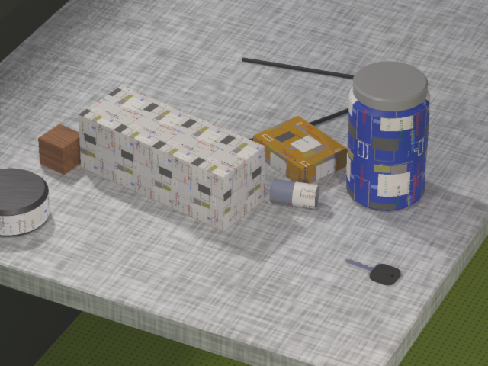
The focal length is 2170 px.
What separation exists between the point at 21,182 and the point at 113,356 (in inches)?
31.66

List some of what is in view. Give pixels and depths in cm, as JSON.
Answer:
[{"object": "battery", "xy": [294, 194], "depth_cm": 232.9}, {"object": "box", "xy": [172, 157], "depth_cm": 230.1}]

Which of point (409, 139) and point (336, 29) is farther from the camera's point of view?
point (336, 29)

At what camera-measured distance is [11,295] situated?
2.95m

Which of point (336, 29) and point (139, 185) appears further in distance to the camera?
point (336, 29)

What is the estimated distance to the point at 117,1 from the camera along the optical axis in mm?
2700

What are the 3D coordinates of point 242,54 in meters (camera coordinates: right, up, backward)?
(-0.002, 0.154, -2.599)

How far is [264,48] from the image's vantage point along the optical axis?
261.0 cm

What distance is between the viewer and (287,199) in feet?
7.65

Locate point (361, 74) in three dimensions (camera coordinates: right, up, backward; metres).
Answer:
(0.125, 0.115, -2.295)

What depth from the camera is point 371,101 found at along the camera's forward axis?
226.1 cm

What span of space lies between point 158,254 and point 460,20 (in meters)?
0.59

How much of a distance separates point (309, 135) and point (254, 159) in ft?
0.42

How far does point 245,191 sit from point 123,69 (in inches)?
12.96

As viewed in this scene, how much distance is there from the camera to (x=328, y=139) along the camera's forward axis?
2.40 meters

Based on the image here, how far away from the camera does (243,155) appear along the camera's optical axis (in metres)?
2.30

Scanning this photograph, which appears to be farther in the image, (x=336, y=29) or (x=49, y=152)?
(x=336, y=29)

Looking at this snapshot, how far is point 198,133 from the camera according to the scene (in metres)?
2.33
